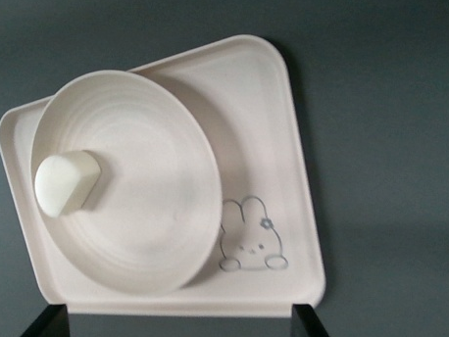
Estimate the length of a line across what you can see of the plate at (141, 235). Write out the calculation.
Actual size ≈ 20.1 cm
Opposite edges: (98, 72), (155, 294)
Apparent size = √((155 − 98)² + (294 − 72)²) = 229 px
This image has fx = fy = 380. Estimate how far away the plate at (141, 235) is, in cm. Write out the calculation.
Depth = focal length × actual size ÷ apparent size = 380 × 20.1 ÷ 229 = 33.4 cm
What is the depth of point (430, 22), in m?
0.24
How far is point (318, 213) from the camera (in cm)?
28.8
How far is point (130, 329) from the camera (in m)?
0.39
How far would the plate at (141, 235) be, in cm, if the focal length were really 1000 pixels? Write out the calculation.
Depth = focal length × actual size ÷ apparent size = 1000 × 20.1 ÷ 229 = 87.8 cm
